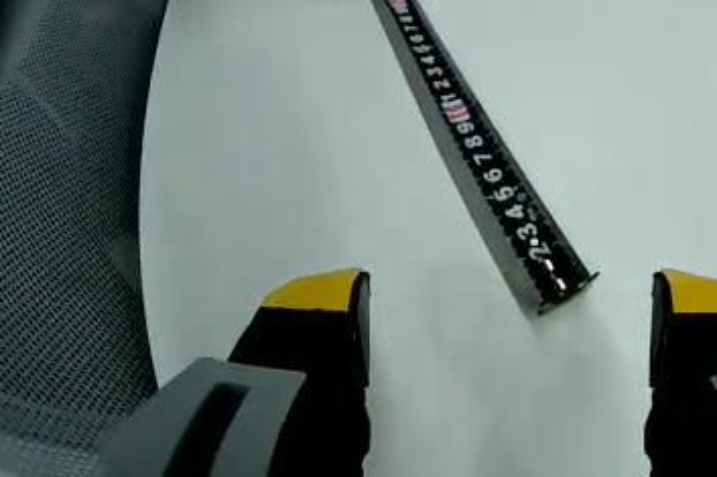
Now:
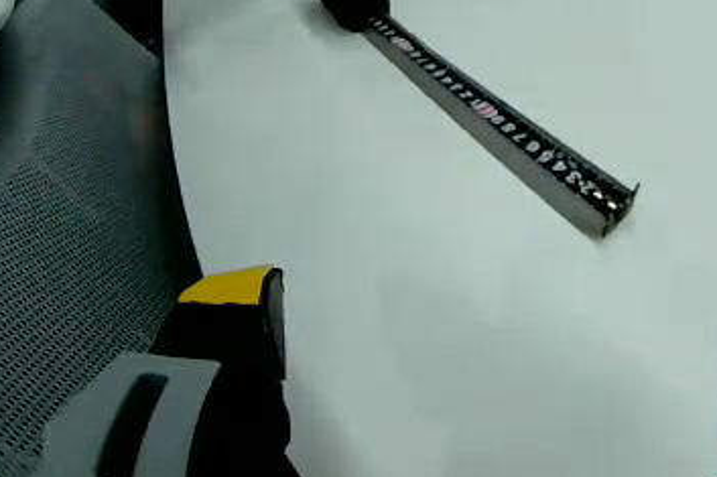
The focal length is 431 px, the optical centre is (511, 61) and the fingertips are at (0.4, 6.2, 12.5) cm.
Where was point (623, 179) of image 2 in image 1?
[582, 258]
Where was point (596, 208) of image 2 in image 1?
[537, 283]
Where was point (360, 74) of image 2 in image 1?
[350, 30]
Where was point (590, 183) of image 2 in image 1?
[544, 246]
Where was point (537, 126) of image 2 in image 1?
[507, 150]
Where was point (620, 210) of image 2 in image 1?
[568, 292]
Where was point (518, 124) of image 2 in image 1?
[487, 141]
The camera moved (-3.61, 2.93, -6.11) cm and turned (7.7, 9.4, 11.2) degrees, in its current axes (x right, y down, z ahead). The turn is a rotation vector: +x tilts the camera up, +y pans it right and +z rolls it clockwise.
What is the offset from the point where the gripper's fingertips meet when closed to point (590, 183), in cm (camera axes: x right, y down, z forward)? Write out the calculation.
Same point in image 1: (544, 246)
Lens distortion: small
Corrected for the turn = (544, 246) rotated by (-7.7, -9.4, -11.2) degrees = (517, 314)
Disparity in y = 314 - 183 = 131 px
Pixels from centre = 314 - 61 = 253 px
Depth = (focal length × move down - pixels from centre × move ahead) / disparity = (431 × 2.93 - 253 × (-6.11)) / 131 = (1262.83 - (-1545.83)) / 131 = 2808.66 / 131 = 21.4 cm
Right of the camera ≈ 4.1 cm
Down from the camera ≈ 6.3 cm
Offset = (right, down, depth) - fingertips = (4.1, 6.3, 21.4) - (0.4, 6.2, 12.5) = (3.7, 0.1, 8.9) cm
Is that point where the fingertips would close? no
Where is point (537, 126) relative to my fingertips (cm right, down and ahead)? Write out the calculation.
Same point in image 1: (507, 150)
Lens distortion: small
Corrected for the turn = (507, 150) rotated by (-7.7, -9.4, -11.2) degrees = (459, 220)
Disparity in y = 220 - 126 = 94 px
Pixels from centre = 220 - 61 = 159 px
Depth = (focal length × move down - pixels from centre × move ahead) / disparity = (431 × 2.93 - 159 × (-6.11)) / 94 = (1262.83 - (-971.49)) / 94 = 2234.32 / 94 = 23.8 cm
Right of the camera = (x - centre x) × depth / focal length = (537 - 511) × 23.8 / 431 = 1.4 cm
Down from the camera = (y - centre y) × depth / focal length = (126 - 61) × 23.8 / 431 = 3.6 cm
Offset = (right, down, depth) - fingertips = (1.4, 3.6, 23.8) - (0.4, 6.2, 12.5) = (1.0, -2.6, 11.3) cm
Is that point where the fingertips would close? no
